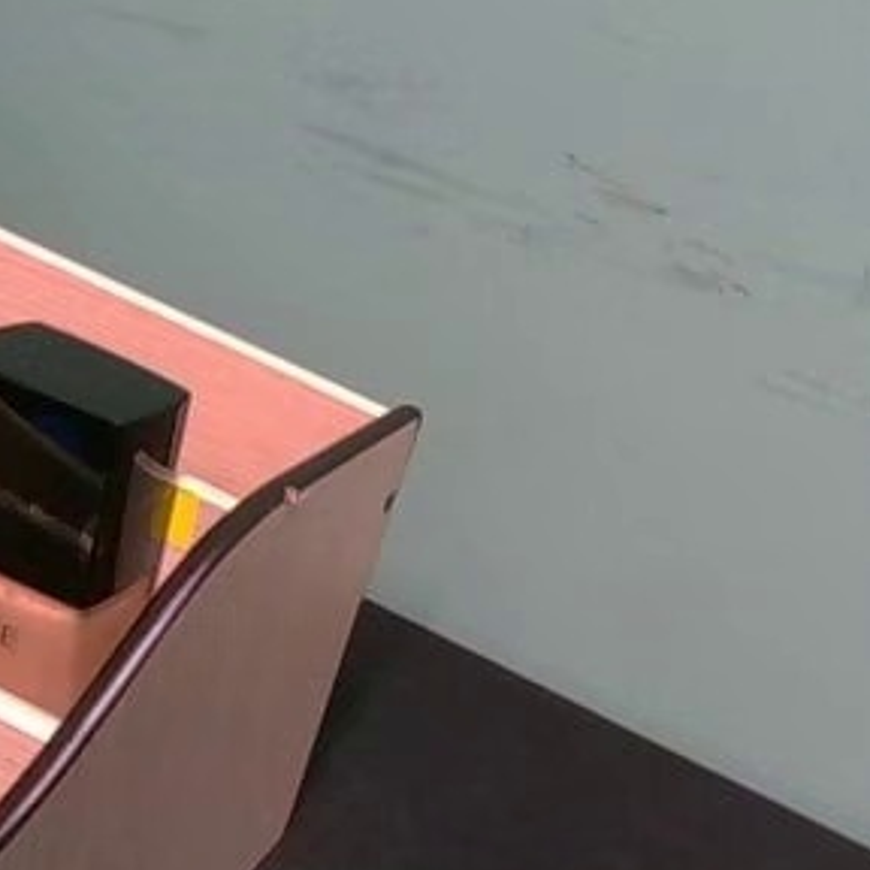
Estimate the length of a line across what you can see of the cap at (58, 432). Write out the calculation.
Actual span ≈ 4.8 cm
Endpoints: (30, 588), (75, 338)
Span in pixels = √((75 − 30)² + (588 − 338)²) = 254 px
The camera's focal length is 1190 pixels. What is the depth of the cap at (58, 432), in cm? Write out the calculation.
Distance = focal length × actual span ÷ span in pixels = 1190 × 4.8 ÷ 254 = 22.5 cm
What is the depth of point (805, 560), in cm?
45.9
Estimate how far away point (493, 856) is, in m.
0.372
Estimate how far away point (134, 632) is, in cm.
19.8
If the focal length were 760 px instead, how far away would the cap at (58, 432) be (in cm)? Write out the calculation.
Distance = focal length × actual span ÷ span in pixels = 760 × 4.8 ÷ 254 = 14.4 cm
